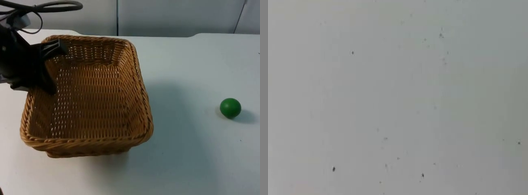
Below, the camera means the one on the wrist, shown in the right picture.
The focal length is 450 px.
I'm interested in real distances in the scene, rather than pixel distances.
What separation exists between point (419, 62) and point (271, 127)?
0.062 meters

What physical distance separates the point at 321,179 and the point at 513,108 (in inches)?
3.53

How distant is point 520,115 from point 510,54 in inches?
1.14

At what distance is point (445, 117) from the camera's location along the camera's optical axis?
0.194 meters

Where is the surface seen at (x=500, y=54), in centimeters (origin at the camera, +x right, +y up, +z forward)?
(4.5, 1.9, 19.9)

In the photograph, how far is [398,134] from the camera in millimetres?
189

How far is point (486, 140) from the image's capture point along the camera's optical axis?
20.2cm

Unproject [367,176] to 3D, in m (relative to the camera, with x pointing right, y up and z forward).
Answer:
(-0.012, -0.032, 0.187)

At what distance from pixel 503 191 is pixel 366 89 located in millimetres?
81

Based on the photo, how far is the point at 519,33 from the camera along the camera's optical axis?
0.201 metres

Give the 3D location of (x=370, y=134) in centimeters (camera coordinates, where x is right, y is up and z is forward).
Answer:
(-1.1, -1.5, 18.5)

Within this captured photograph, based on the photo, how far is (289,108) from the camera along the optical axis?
174mm

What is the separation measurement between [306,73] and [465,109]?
6.8 cm

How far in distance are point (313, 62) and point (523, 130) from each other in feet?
0.325

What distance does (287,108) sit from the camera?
6.84 inches

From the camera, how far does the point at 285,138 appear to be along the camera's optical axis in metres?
0.175

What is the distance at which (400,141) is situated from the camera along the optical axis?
19.0 centimetres

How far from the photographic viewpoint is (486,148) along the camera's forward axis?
20.2cm
